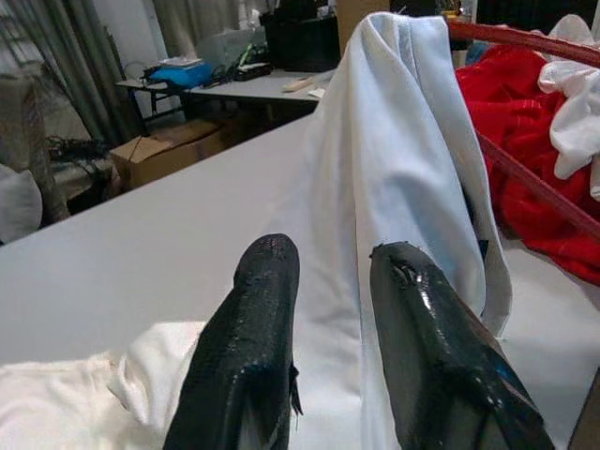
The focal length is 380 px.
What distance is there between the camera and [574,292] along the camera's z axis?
34.8cm

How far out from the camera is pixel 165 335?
265 mm

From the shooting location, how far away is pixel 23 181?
1199 millimetres

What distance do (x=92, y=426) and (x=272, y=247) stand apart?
0.943ft

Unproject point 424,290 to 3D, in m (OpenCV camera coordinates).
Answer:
(0.023, 0.012, 0.071)

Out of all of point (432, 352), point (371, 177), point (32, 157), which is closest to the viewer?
point (432, 352)

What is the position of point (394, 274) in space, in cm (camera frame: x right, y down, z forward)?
(1.9, 1.0, 7.9)

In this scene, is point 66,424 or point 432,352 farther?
point 66,424

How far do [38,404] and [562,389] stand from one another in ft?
1.353

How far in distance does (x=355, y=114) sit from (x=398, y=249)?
0.385 ft

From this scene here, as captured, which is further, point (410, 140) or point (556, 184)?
point (556, 184)

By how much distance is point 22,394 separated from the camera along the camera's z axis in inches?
12.84

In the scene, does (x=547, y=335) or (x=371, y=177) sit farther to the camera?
(x=547, y=335)

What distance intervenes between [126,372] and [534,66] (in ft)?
1.793

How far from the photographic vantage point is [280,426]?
0.064m

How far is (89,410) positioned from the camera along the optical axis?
30.1 cm

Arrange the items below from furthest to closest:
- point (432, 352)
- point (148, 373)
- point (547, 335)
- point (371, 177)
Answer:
point (547, 335)
point (148, 373)
point (371, 177)
point (432, 352)

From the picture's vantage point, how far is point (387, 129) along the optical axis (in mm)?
190

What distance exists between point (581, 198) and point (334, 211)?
0.998ft

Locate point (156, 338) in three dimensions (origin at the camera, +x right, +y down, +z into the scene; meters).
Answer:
(-0.102, 0.079, 0.264)

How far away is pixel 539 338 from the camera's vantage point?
1.035 feet

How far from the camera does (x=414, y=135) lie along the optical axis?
0.631ft

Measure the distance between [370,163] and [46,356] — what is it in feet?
1.251
